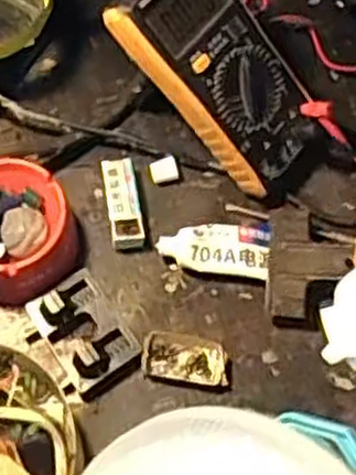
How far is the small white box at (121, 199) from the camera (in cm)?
55.7
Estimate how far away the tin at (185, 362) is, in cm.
50.3
